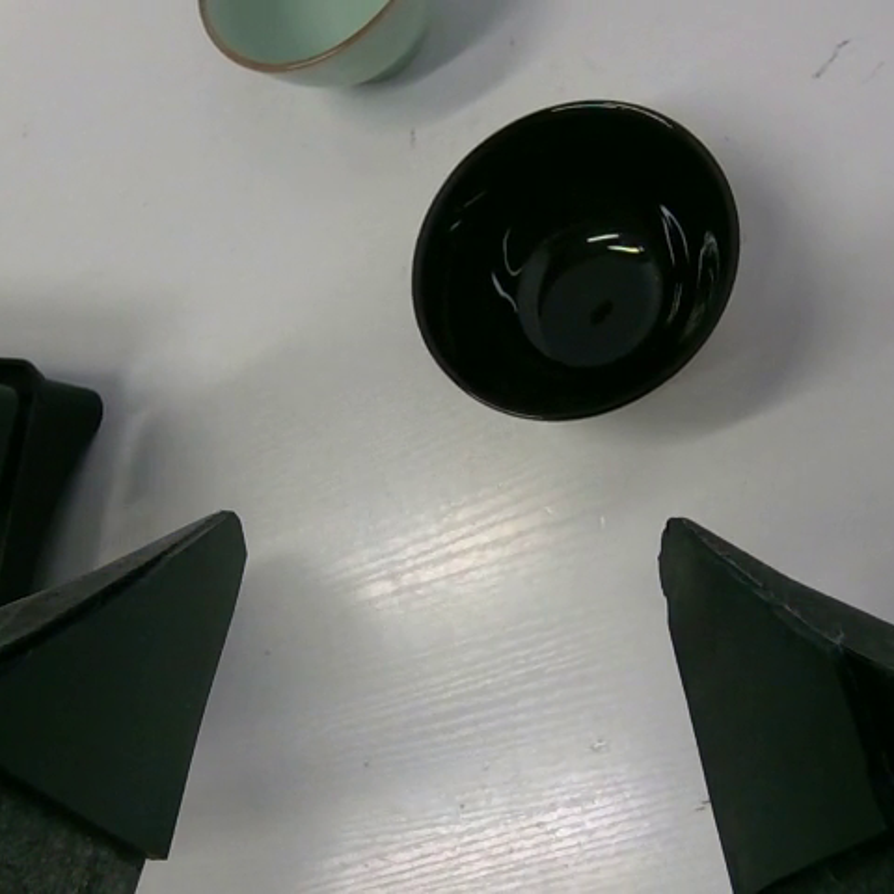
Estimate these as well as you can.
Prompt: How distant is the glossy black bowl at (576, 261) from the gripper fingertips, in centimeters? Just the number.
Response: 17.3

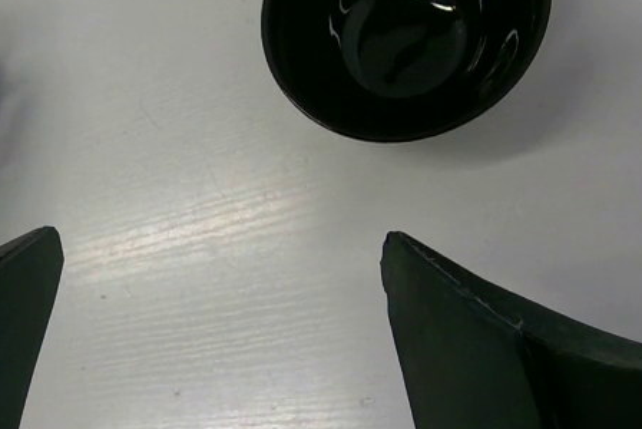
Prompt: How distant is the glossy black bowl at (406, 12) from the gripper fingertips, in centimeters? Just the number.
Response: 17.2

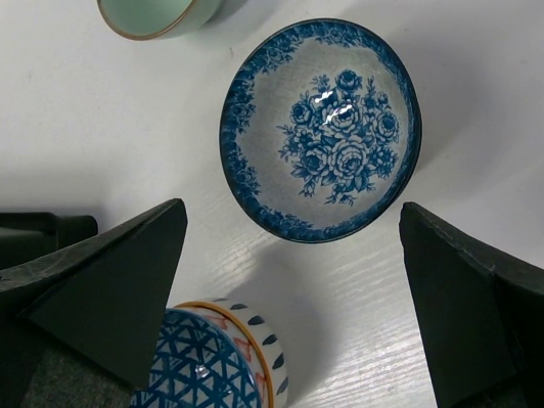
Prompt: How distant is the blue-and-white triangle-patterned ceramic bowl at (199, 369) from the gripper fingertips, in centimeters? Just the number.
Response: 14.8

